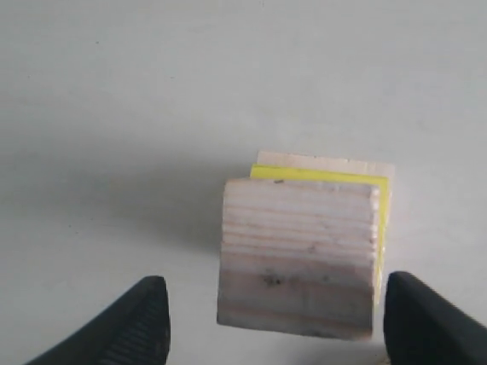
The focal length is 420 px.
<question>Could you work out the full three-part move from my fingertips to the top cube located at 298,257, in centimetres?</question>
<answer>0.7 centimetres right; 0.7 centimetres up; 1.6 centimetres forward</answer>
